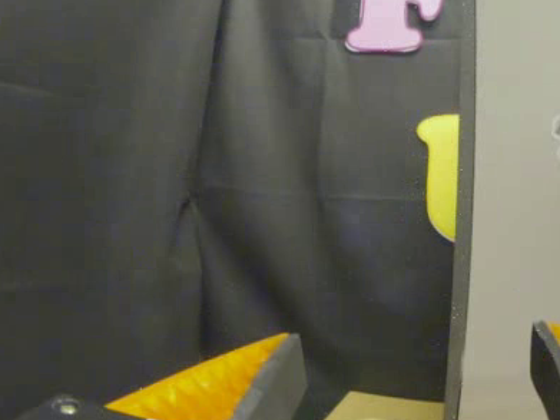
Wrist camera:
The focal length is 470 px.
<question>So how far away from us is the point at <27, 214> in this picture?</question>
<answer>72.9 cm</answer>
<question>Could you check which is nearer to the camera, the point at <208, 351> or the point at <556, 129>?</question>
<answer>the point at <556, 129></answer>
<question>delta depth the point at <264, 10> vs the point at <55, 146>?</question>
<answer>25.8 cm</answer>
<question>What is the depth value of the point at <350, 371>?</question>
<answer>99.9 cm</answer>
<question>How far is the point at <527, 5> from where the picture was taken?</question>
<answer>35.4 cm</answer>
